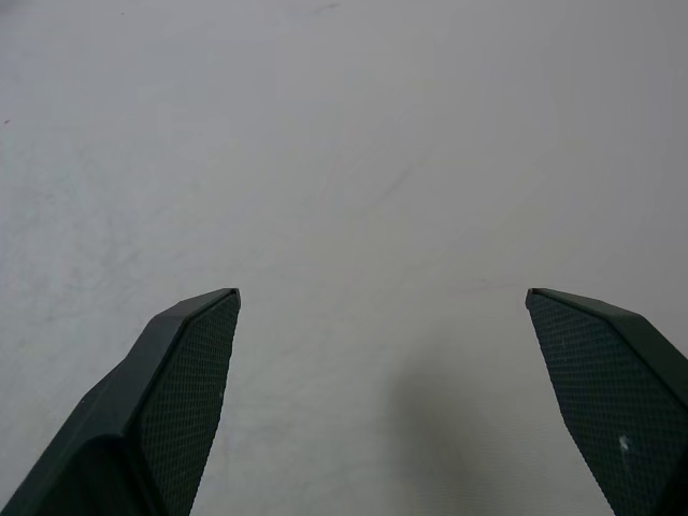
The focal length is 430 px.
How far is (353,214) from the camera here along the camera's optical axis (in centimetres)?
16.9

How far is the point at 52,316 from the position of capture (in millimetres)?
153

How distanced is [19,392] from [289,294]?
0.10 m

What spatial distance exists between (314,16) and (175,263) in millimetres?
172

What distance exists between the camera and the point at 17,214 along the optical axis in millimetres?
183

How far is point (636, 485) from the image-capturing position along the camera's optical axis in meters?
0.07

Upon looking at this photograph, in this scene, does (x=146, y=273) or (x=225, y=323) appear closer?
(x=225, y=323)

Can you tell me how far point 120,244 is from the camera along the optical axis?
0.551ft

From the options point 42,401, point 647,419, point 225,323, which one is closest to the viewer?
point 647,419

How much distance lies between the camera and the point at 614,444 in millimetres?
70

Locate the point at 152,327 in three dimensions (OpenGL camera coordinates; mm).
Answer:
(-32, -12, -72)

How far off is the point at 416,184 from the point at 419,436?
97 mm

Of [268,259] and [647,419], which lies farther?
[268,259]

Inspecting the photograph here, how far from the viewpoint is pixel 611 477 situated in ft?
0.23

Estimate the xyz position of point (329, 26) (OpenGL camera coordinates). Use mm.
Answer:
(-5, 131, -239)

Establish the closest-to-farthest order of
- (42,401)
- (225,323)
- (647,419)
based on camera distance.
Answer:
(647,419) → (225,323) → (42,401)

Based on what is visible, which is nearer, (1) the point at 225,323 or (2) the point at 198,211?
(1) the point at 225,323

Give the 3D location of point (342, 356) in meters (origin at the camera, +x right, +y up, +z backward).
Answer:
(0.001, -0.032, -0.137)

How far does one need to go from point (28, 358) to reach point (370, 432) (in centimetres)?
12.0

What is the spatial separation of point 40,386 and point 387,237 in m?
0.13

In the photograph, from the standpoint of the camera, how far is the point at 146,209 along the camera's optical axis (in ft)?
0.58

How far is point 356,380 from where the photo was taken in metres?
0.13
